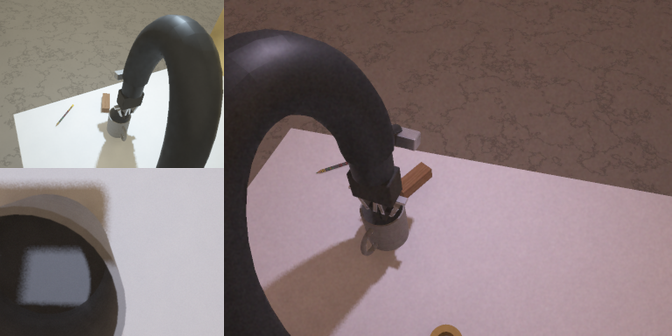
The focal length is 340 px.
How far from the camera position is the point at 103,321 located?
164 mm

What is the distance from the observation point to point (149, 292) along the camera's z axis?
226 mm

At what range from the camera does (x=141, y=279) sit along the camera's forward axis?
224 mm

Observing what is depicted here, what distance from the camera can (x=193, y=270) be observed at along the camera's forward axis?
0.738ft

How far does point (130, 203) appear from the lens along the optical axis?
213mm

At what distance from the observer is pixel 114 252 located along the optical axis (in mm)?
219
